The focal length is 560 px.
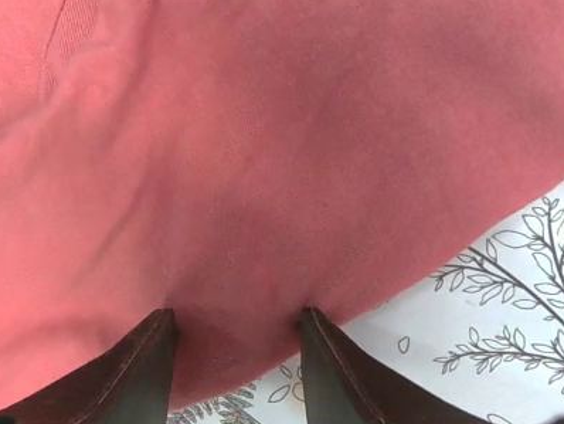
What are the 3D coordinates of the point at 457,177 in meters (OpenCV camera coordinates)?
(0.041, -0.008, 0.134)

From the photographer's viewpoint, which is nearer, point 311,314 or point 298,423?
point 311,314

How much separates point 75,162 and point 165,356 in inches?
2.14

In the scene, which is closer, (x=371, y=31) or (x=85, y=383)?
(x=85, y=383)

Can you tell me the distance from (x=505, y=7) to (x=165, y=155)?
0.083 metres

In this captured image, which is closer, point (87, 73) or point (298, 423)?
point (87, 73)

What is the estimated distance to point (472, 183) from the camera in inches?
5.26

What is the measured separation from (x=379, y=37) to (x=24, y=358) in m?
0.129

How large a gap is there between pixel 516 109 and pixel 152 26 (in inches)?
3.34

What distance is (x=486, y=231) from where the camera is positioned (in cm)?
13.7

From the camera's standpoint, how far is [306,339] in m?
0.139

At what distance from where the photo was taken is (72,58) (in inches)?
5.35

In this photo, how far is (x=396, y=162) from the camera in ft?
0.441

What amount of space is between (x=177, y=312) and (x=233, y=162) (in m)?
0.044

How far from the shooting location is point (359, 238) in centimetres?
13.9

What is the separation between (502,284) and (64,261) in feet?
0.377

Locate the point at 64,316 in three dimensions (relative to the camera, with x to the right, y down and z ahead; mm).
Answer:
(-61, 29, 151)

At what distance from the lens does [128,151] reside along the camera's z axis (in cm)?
13.9

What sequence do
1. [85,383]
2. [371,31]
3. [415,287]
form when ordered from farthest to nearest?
[415,287]
[371,31]
[85,383]

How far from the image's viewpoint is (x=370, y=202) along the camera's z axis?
137 mm

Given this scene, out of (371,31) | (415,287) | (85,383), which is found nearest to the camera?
(85,383)

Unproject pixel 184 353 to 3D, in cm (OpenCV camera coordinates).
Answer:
(-2.7, 4.0, 15.2)

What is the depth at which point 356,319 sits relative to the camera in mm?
153
